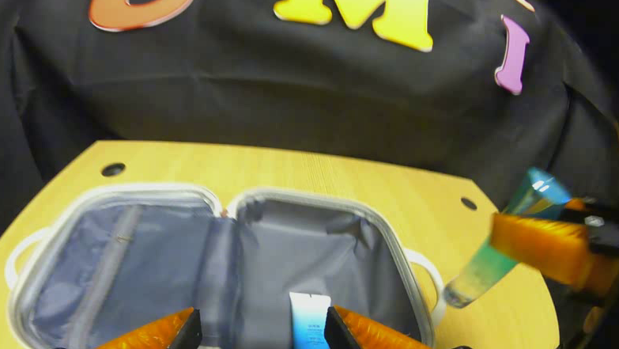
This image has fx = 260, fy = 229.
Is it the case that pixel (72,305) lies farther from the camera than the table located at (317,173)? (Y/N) N
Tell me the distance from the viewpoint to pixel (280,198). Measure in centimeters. around 33.1 cm
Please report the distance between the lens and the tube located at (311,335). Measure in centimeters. around 19.5 cm
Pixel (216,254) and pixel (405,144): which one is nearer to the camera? pixel (216,254)
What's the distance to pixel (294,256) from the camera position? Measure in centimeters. around 31.0 cm
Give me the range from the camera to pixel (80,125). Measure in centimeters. around 44.5 cm
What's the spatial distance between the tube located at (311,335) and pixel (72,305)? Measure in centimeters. around 24.5 cm
